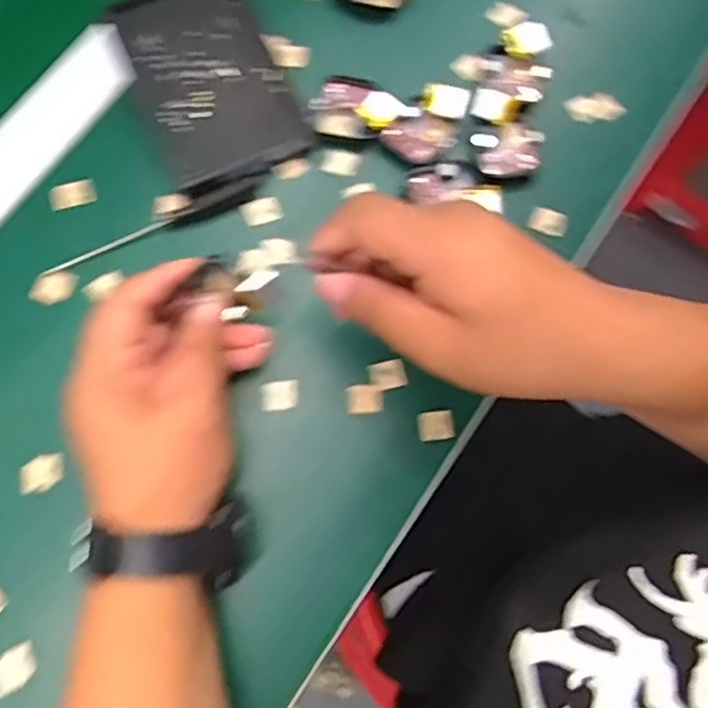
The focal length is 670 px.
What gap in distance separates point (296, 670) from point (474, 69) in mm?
369

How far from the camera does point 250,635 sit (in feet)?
1.246

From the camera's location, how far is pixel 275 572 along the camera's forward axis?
393 mm

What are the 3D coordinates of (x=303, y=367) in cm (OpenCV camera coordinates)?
(-3.1, 0.7, 39.8)

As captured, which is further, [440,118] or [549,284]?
[440,118]

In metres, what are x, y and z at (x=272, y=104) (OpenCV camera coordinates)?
(-0.050, -0.153, 0.394)

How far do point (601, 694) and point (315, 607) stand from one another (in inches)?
6.62

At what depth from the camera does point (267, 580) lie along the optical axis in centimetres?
39.1

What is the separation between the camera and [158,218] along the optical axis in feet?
1.282

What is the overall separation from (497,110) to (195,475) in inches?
11.03

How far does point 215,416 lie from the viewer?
0.324 metres

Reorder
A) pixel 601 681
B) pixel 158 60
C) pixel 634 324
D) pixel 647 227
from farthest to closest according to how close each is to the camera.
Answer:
pixel 647 227
pixel 158 60
pixel 634 324
pixel 601 681

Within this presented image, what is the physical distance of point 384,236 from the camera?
11.18 inches

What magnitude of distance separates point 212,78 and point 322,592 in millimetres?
312

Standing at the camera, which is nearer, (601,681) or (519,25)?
(601,681)

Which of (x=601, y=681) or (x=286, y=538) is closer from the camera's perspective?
(x=601, y=681)

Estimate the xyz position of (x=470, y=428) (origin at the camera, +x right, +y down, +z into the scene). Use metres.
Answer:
(0.064, 0.041, 0.390)

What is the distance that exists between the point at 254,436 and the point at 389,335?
133mm

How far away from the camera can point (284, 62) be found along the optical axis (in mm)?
407

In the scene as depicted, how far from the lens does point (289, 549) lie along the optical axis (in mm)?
396

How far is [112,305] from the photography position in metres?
0.306

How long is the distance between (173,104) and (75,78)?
0.070 m

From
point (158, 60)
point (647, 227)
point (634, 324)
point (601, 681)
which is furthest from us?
point (647, 227)
